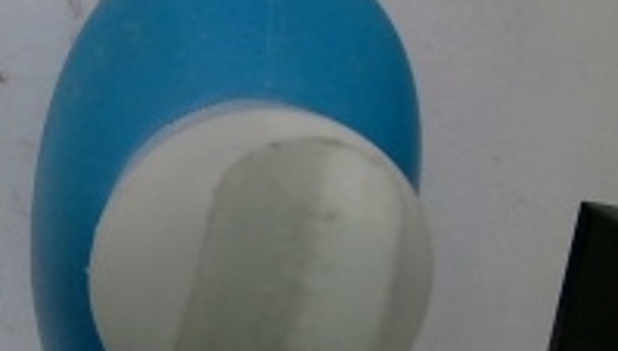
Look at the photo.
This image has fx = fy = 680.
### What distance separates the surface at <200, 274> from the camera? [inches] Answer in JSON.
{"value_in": 2.2}

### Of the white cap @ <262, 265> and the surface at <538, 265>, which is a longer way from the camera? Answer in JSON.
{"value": "surface at <538, 265>"}

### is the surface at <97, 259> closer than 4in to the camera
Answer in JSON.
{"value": true}

